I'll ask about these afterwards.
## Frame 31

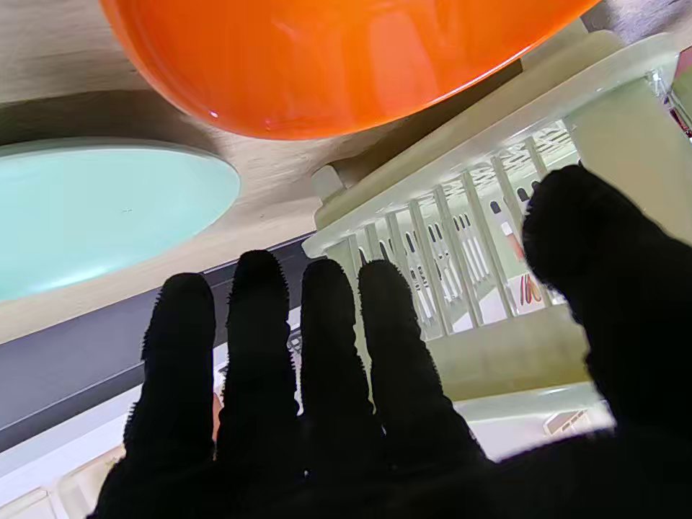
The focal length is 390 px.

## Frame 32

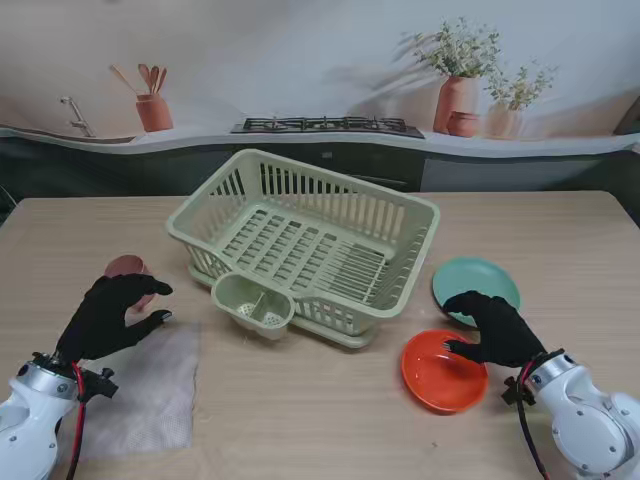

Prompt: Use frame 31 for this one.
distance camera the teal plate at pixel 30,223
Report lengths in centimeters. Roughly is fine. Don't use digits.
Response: twenty centimetres

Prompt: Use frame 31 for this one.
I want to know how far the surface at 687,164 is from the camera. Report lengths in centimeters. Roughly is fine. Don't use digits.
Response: nineteen centimetres

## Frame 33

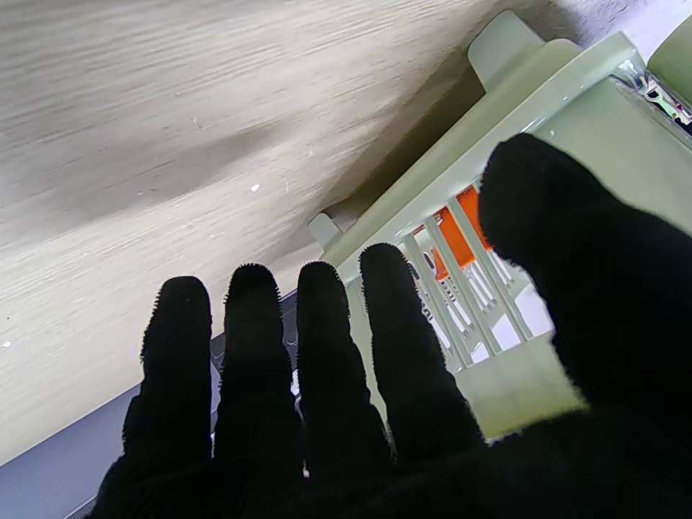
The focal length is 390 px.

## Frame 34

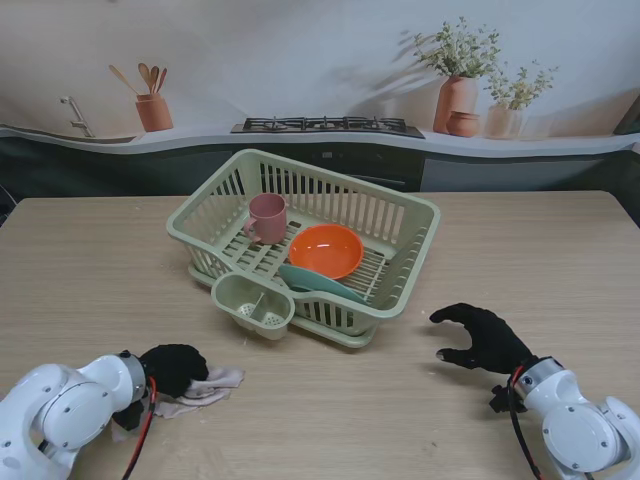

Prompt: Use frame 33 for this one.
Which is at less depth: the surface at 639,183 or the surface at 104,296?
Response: the surface at 639,183

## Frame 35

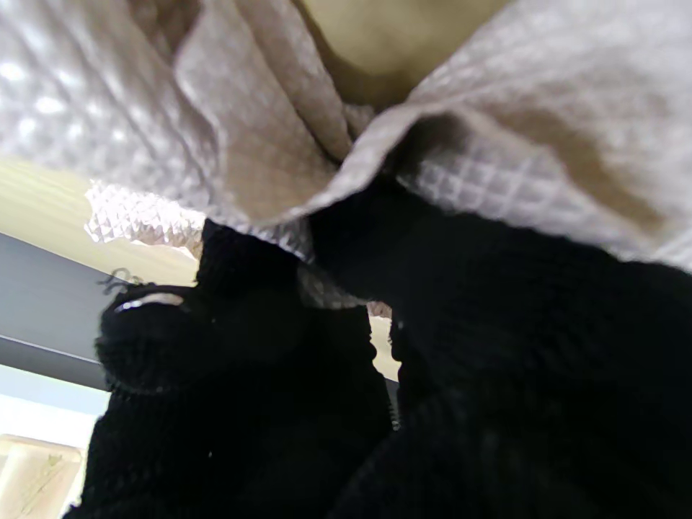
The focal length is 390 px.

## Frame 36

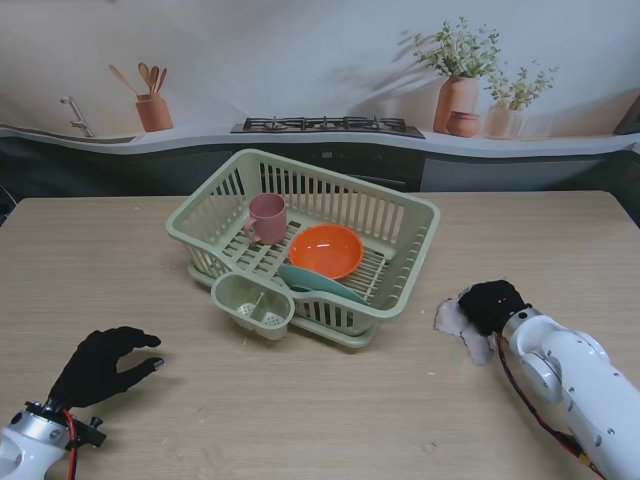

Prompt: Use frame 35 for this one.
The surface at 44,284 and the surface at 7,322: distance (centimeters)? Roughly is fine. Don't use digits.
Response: five centimetres

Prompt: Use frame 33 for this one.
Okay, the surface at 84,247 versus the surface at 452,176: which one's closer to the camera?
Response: the surface at 84,247

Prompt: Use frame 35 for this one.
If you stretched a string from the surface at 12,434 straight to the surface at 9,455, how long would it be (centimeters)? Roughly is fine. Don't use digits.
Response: two centimetres

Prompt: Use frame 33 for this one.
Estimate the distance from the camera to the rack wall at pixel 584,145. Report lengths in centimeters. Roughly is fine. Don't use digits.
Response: twenty centimetres

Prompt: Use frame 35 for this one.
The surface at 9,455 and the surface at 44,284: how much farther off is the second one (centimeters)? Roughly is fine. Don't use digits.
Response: six centimetres

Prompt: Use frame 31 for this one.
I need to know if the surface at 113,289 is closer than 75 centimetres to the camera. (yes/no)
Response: yes

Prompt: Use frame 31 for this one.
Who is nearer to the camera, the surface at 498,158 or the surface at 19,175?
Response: the surface at 19,175

